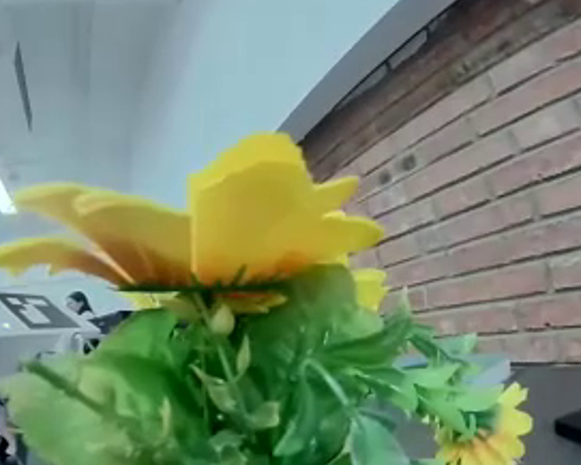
What distance is the surface at column 26, row 110 from the camera at? Answer in m. Roughly is fine.
Answer: 1.99 meters.
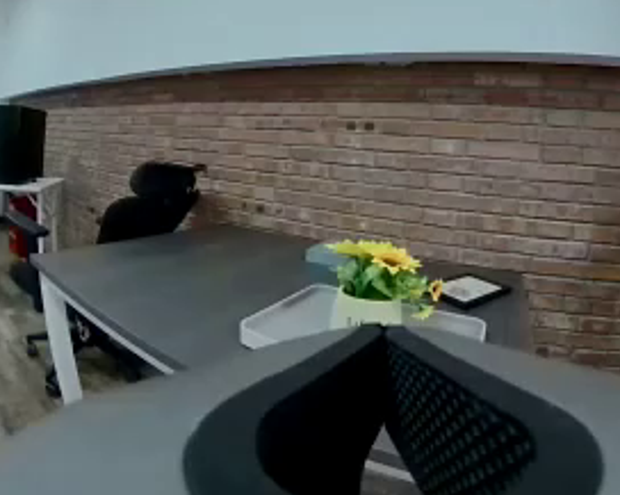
What distance is the surface at column 491, row 115 from the camera at? Answer in m. Roughly is fine.
Answer: 0.89 meters.
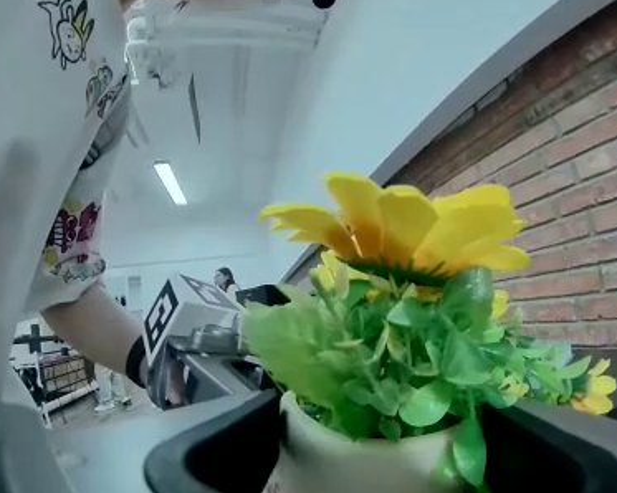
What distance is the surface at column 467, row 316 from the camera at? Answer in m. Roughly is fine.
Answer: 0.07 meters.
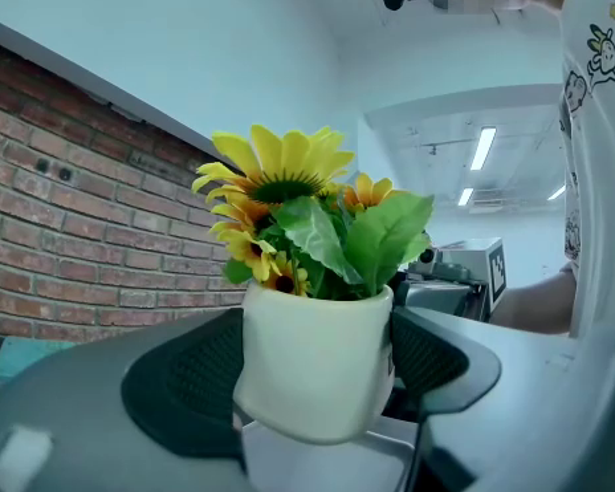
What distance is the surface at column 341, row 305 from the camera at? Answer in m. Roughly is fine.
Answer: 0.07 meters.
